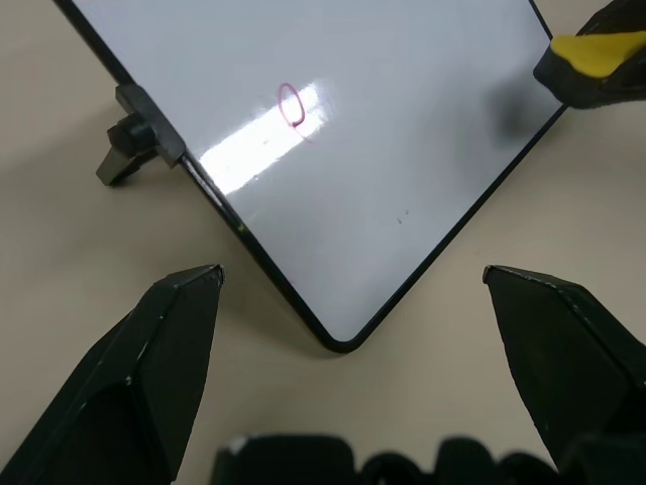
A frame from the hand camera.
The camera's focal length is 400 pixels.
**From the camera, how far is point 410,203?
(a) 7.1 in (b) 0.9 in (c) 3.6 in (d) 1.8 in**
a

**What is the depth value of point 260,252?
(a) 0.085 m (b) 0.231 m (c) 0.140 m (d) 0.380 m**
c

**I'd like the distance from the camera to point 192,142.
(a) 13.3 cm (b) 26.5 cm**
a

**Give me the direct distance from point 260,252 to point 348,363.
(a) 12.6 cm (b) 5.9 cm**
b

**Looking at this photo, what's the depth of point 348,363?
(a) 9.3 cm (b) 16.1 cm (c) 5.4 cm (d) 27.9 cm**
b

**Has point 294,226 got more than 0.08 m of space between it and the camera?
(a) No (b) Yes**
b

